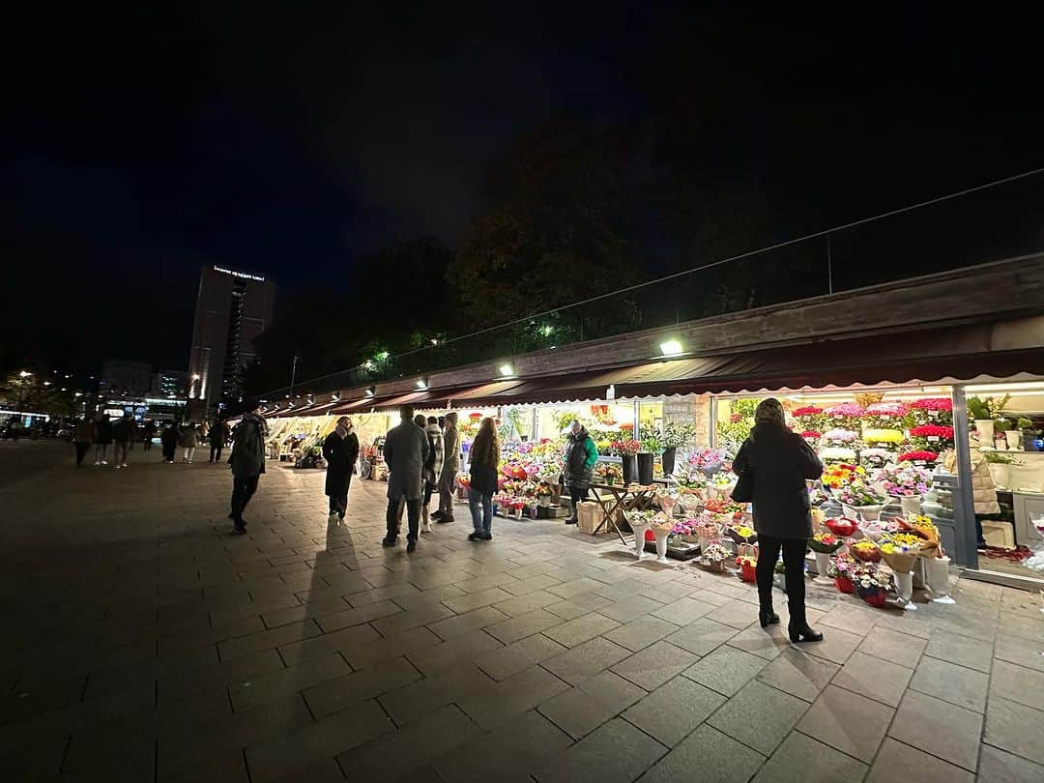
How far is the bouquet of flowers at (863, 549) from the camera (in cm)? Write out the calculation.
Opposite edges: (848, 550), (880, 550)
True size ≈ 31.8 cm
Size in pixels = 880 − 848 = 32 px
Focal length ≈ 440 px
Depth = focal length × true size / size in pixels = 440 × 31.8 / 32 = 437.2 cm
